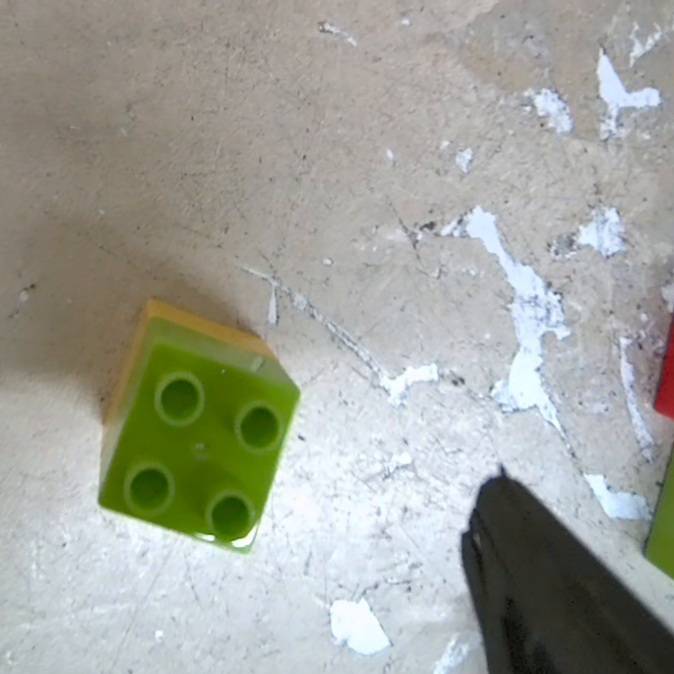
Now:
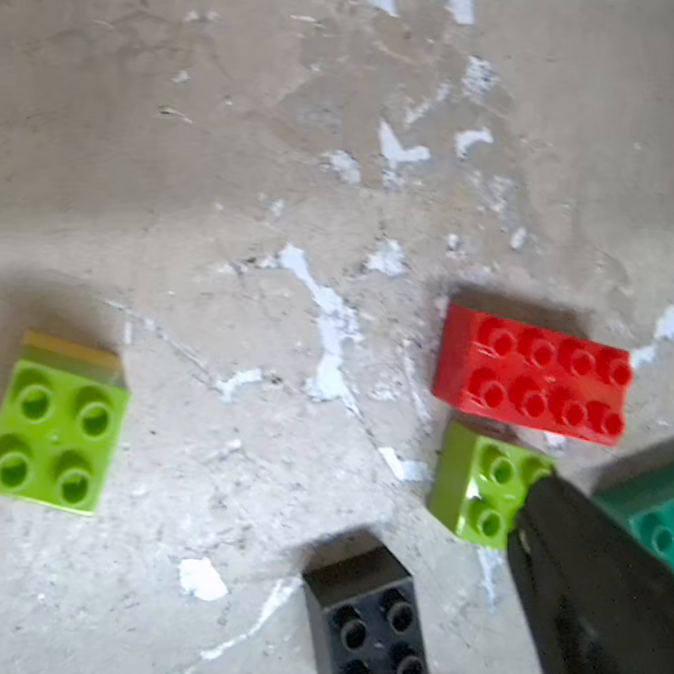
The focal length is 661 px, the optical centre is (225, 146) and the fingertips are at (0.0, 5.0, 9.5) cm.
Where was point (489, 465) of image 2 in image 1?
out of view
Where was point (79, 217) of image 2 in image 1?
[215, 160]
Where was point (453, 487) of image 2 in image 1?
out of view
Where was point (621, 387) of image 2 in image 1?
out of view
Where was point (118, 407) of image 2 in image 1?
[286, 411]
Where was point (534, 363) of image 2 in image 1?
out of view
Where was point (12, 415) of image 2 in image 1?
[148, 411]
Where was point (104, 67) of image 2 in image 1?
out of view
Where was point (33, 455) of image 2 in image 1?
[175, 465]
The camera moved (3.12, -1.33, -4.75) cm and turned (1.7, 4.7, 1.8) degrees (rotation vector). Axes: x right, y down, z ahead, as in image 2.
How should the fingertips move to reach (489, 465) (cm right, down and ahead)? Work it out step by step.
In image 1: out of view, so can't triangulate
Depth by eye ≈ 21.6 cm
Right of the camera ≈ 8.7 cm
Down from the camera ≈ 9.8 cm
From the fingertips = (right, down, depth) − fingertips = (8.7, 9.8, 21.6) − (0.0, 5.0, 9.5) = (8.7, 4.8, 12.1) cm
Is that point where the fingertips would close? no
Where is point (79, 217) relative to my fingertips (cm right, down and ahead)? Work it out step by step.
In image 1: (215, 160)
Lens distortion: small
With the camera's turn undone = (215, 160) rotated by (-1.7, -4.7, -1.8) degrees = (161, 181)
Disparity in x = 161 − 79 = 82 px
Pixels from centre = 161 − 225 = -64 px
Depth = (focal length × move right − pixels from centre × move ahead) ÷ disparity = (661 × 3.12 − (-64) × (-4.75)) ÷ 82 = (2062.32 − 304) ÷ 82 = 1758.32 ÷ 82 = 21.4 cm
Right of the camera = (x − centre x) × depth ÷ focal length = (79 − 225) × 21.4 ÷ 661 = -4.7 cm
Down from the camera = (y − centre y) × depth ÷ focal length = (217 − 146) × 21.4 ÷ 661 = 2.3 cm
From the fingertips = (right, down, depth) − fingertips = (-4.7, 2.3, 21.4) − (0.0, 5.0, 9.5) = (-4.7, -2.7, 11.9) cm
Is that point where the fingertips would close? no
